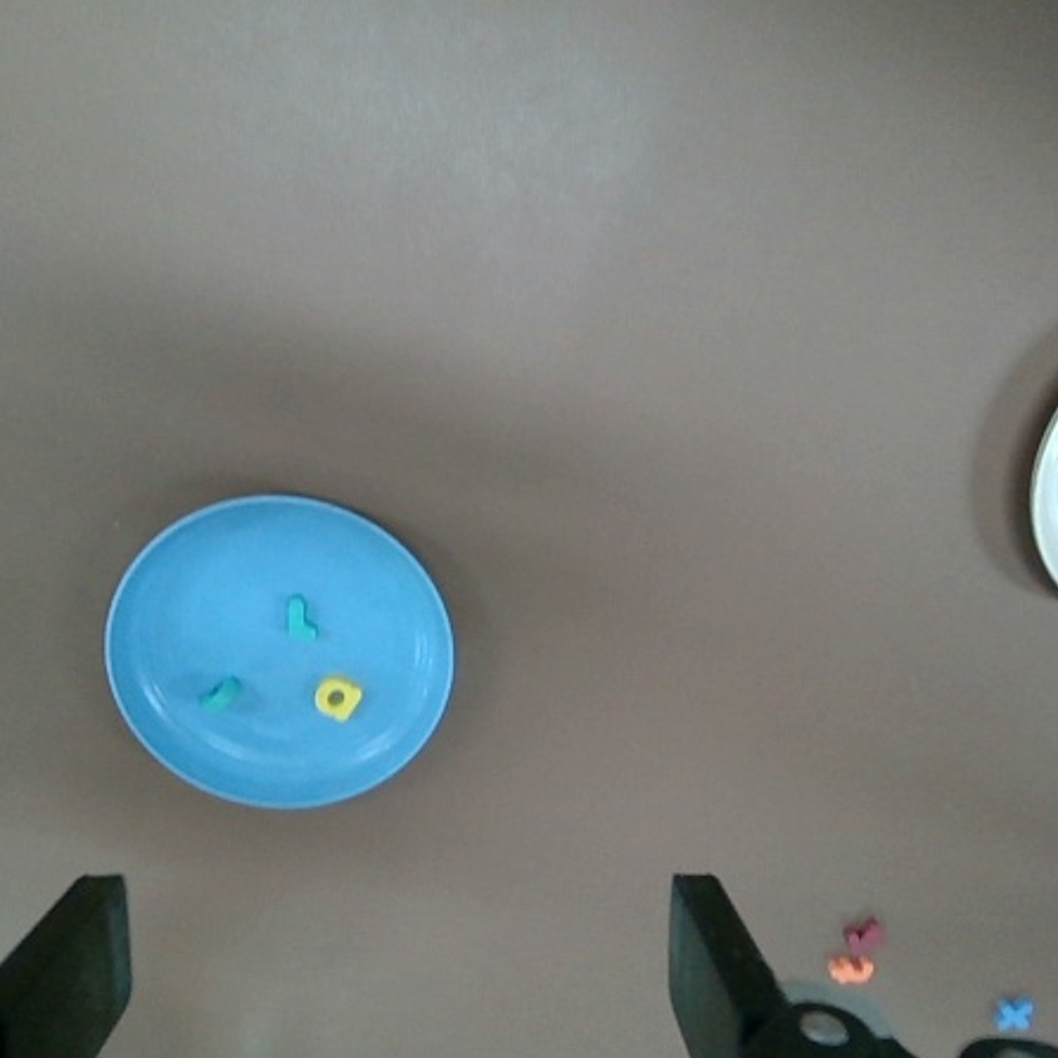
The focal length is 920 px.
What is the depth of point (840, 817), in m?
0.619
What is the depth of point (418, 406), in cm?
50.8
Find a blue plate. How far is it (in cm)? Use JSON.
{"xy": [259, 601], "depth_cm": 53.8}
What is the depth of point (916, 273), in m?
0.498
